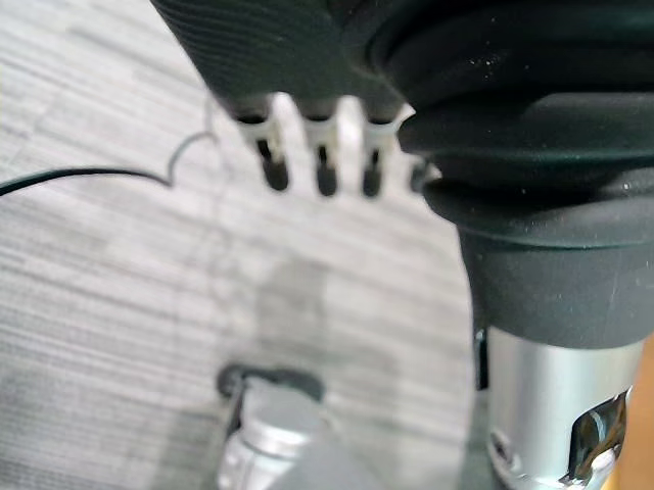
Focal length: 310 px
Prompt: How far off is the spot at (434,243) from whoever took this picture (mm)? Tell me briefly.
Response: Seen from the camera, the spot at (434,243) lies at a depth of 727 mm.

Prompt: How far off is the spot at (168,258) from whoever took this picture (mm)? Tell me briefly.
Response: Seen from the camera, the spot at (168,258) lies at a depth of 543 mm.

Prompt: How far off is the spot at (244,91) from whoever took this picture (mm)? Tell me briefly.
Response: Seen from the camera, the spot at (244,91) lies at a depth of 101 mm.

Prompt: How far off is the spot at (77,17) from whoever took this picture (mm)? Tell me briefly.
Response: Seen from the camera, the spot at (77,17) lies at a depth of 573 mm.

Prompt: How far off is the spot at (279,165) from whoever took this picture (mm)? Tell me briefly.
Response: Seen from the camera, the spot at (279,165) lies at a depth of 186 mm.

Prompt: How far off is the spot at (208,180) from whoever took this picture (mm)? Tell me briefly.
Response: Seen from the camera, the spot at (208,180) lies at a depth of 591 mm.

